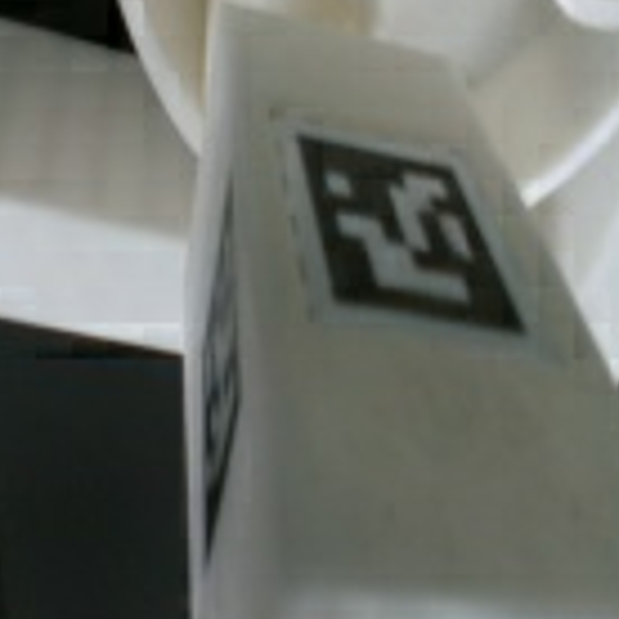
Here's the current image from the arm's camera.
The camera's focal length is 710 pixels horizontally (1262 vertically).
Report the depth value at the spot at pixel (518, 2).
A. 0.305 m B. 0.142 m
B
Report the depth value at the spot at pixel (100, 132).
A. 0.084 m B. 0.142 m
B
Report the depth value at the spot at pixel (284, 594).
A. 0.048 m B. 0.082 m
A
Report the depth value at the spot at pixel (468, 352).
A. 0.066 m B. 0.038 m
A
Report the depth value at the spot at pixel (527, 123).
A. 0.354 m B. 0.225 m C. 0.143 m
C
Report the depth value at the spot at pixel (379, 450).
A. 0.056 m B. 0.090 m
A
